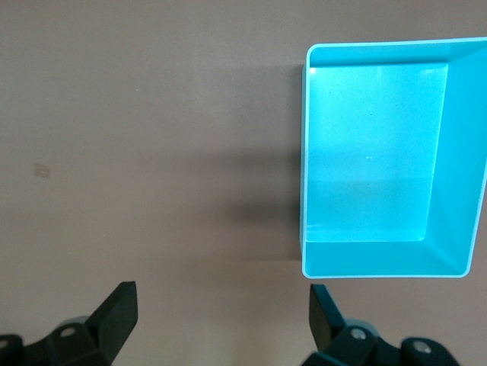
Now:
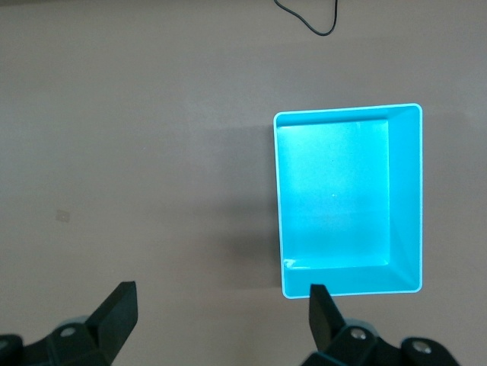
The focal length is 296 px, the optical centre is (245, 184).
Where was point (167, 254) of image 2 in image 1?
[166, 219]
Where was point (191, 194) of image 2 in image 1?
[195, 149]
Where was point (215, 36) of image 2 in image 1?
out of view
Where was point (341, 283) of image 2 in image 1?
[369, 261]
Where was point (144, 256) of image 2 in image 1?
[140, 221]
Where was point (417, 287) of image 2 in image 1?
[463, 271]
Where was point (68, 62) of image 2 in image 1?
out of view
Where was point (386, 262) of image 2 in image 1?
[421, 238]
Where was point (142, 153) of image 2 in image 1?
[135, 97]
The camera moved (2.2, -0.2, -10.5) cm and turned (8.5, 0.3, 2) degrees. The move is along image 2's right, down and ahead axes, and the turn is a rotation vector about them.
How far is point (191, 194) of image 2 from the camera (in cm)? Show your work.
In image 1: (195, 149)
Lens distortion: small
Corrected for the turn = (195, 149) rotated by (-8.5, -0.3, -2) degrees = (193, 195)
Disparity in x = 193 - 191 = 2 px, too small to triangulate
Depth by eye: about 60.4 cm
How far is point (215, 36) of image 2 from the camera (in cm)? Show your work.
In image 1: out of view, so can't triangulate
Depth by eye: about 56.9 cm
